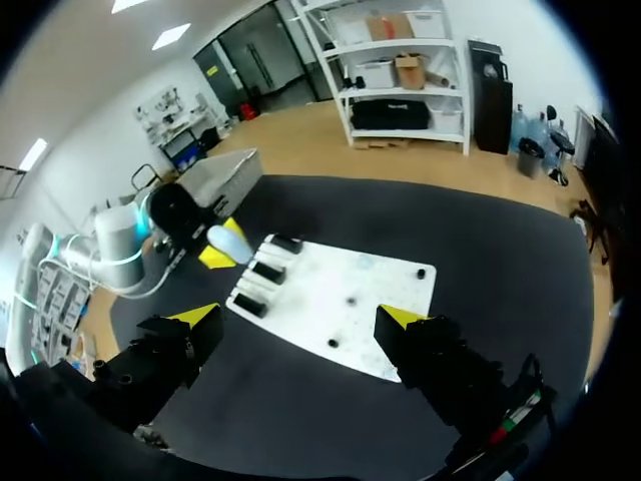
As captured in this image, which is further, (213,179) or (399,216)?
(213,179)

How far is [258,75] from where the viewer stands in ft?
10.647

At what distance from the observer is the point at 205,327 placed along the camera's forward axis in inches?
3.41

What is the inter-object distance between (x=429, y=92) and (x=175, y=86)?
15.086ft

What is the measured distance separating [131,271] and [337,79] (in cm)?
335.6

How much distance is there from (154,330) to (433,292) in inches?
11.44

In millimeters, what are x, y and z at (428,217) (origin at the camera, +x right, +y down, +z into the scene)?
(202, -27, 313)

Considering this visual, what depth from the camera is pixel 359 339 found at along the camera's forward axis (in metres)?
0.234

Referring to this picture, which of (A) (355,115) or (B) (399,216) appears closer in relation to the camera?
(B) (399,216)

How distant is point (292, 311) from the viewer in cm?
29.0

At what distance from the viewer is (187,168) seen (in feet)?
10.454

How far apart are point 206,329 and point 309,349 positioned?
0.196m

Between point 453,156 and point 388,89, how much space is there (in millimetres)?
787

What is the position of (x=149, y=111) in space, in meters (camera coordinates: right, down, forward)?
(-3.026, -2.359, 2.721)

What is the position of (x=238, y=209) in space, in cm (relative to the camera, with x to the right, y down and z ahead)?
(-17.2, -6.1, 51.7)

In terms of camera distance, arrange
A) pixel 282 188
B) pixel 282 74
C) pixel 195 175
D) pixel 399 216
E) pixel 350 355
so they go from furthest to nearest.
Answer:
pixel 282 74
pixel 195 175
pixel 282 188
pixel 399 216
pixel 350 355

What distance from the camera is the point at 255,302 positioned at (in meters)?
0.302

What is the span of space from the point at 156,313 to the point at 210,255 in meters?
0.333

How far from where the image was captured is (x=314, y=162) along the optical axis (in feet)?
6.533

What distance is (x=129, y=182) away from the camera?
2812 millimetres

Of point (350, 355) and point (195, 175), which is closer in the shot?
point (350, 355)

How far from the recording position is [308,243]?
0.360m

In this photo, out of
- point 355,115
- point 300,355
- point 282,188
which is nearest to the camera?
point 300,355
